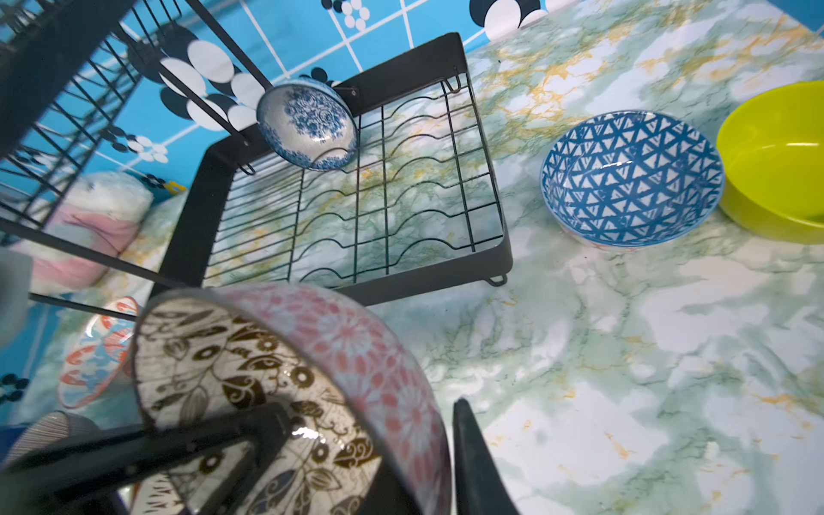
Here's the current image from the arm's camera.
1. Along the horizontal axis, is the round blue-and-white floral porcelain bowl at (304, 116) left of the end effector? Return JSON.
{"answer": true}
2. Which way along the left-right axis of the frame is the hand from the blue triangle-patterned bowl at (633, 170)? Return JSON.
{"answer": "left"}
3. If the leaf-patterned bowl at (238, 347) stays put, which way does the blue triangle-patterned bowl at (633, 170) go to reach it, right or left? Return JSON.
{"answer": "left"}
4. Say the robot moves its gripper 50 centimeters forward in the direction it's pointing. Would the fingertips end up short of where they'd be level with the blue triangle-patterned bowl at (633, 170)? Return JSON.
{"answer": false}
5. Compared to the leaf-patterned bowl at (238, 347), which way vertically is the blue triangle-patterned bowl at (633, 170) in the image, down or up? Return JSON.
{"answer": "up"}
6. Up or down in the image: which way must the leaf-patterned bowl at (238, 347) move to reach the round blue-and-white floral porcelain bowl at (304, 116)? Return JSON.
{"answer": "up"}
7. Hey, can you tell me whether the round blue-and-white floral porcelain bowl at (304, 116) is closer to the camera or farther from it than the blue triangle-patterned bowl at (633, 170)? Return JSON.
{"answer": "farther"}
